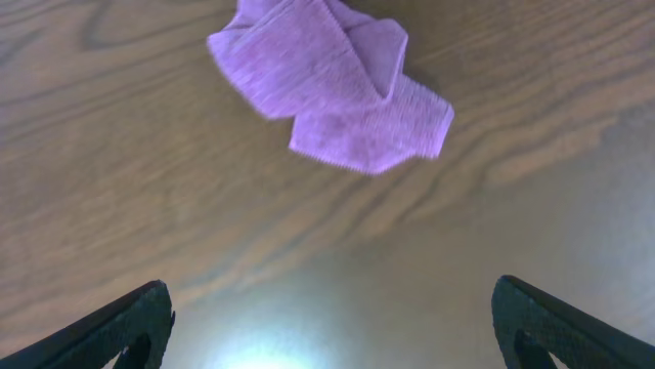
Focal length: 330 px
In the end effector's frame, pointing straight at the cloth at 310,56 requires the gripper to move up.
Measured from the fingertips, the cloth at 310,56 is 18.5 centimeters away.
